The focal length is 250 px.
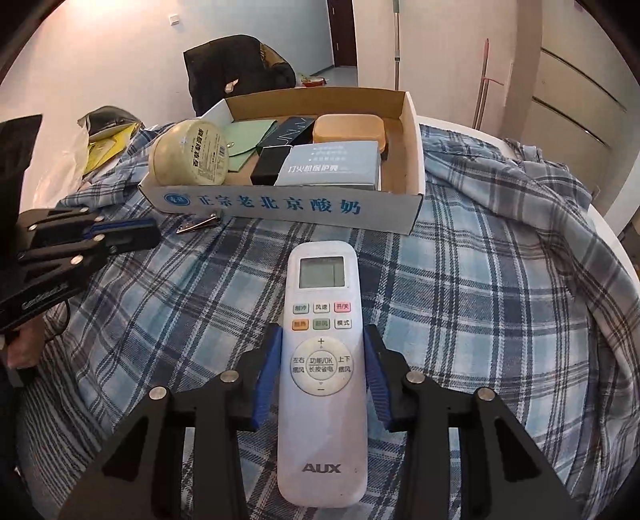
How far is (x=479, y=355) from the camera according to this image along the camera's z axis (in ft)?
0.37

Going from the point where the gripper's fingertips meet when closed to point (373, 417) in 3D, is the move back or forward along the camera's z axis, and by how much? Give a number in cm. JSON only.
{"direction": "back", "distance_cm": 2.5}

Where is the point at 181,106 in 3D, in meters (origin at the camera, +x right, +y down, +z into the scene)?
(-1.071, -1.253, 1.387)

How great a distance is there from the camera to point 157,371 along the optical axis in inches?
4.90

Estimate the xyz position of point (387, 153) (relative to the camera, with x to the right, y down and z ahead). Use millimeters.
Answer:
(62, -103, 201)

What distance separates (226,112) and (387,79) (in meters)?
1.38

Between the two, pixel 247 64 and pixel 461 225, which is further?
pixel 247 64

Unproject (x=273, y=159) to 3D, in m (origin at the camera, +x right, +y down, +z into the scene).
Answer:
(-0.036, -0.083, 0.175)

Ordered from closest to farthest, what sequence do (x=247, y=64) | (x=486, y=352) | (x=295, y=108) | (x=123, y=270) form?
(x=486, y=352), (x=123, y=270), (x=295, y=108), (x=247, y=64)

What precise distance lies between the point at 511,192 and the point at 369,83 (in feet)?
5.03

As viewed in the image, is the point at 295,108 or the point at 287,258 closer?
the point at 287,258

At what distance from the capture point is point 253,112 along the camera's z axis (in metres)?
0.27

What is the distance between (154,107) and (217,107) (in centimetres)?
168.6

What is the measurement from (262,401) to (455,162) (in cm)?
24.2

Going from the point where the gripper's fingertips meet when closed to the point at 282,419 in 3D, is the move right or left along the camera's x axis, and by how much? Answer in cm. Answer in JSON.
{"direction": "left", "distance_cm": 1.8}

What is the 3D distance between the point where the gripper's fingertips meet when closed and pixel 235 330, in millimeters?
52

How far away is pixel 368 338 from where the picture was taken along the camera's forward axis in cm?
10.6

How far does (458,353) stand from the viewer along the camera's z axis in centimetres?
11.5

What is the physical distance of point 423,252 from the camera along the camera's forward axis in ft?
0.51

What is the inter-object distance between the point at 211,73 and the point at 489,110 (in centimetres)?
162.0

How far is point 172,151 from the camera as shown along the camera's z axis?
0.15 metres

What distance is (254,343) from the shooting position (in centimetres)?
13.2

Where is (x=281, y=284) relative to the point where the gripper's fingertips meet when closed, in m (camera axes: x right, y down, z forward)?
(-0.025, -0.026, 0.023)

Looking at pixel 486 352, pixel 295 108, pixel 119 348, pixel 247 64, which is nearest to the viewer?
pixel 486 352

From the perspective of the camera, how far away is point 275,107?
26.4cm

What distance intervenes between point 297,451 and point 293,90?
33.5 cm

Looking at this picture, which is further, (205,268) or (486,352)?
(205,268)
